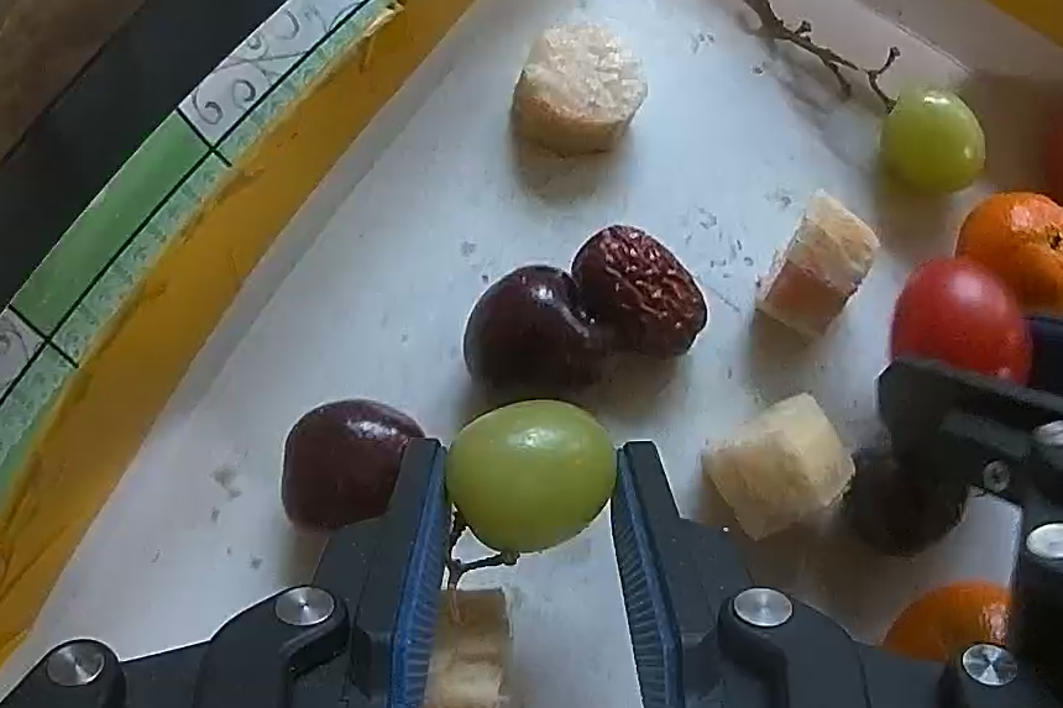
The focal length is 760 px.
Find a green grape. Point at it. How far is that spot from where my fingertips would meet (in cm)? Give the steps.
Where the fingertips would meet: at (526, 484), depth ≈ 13.1 cm
Green grape: at (533, 468), depth ≈ 10.9 cm
Forward = object depth − fingertip depth = 10.9 − 13.1 = -2.2 cm
Right of the fingertips ≈ 0.1 cm
Down from the fingertips ≈ -0.8 cm
Distance = √(forward² + right² + down²) = √((-2.2)² + 0.1² + (-0.8)²) = 2.3 cm
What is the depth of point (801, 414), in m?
0.137
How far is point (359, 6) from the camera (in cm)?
18.3
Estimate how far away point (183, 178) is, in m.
0.158
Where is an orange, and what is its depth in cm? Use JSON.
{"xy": [1020, 240], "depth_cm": 14.5}
